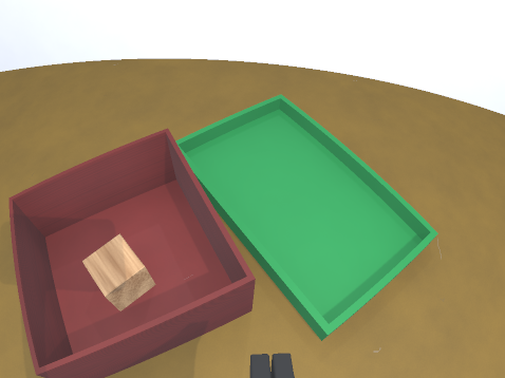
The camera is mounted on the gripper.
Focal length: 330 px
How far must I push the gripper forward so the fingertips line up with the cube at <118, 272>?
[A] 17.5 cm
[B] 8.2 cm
B

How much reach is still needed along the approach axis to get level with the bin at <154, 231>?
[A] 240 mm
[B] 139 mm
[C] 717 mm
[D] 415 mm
B

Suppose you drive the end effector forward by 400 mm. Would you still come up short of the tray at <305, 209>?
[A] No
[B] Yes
A

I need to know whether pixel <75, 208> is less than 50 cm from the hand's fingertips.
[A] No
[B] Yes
B

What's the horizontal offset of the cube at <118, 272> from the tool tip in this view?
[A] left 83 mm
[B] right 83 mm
A

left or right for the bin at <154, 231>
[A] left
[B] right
A

